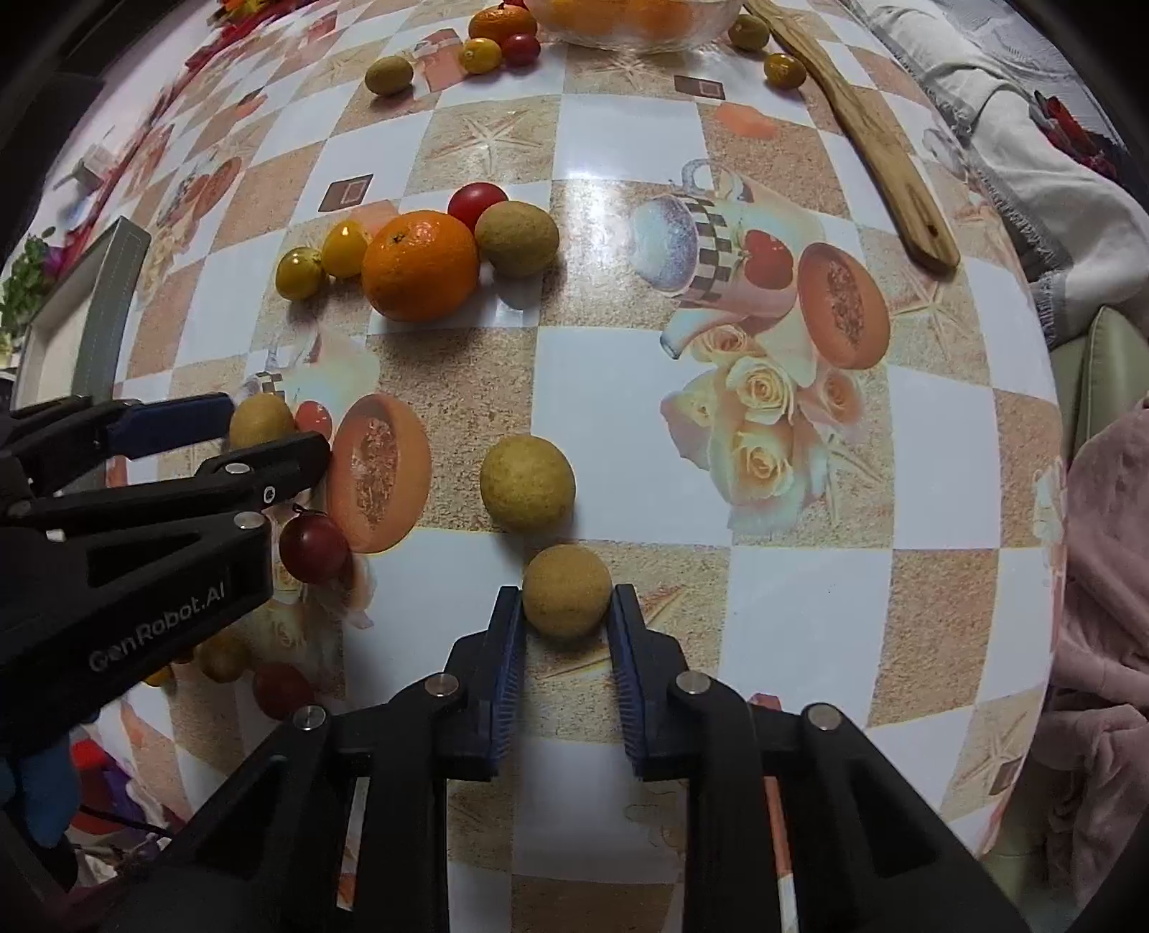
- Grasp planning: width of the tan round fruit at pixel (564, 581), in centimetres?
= 2.3
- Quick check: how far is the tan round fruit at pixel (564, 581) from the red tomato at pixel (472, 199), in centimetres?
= 12.7
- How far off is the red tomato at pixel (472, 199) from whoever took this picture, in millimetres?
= 124
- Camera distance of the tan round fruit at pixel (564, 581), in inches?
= 4.4
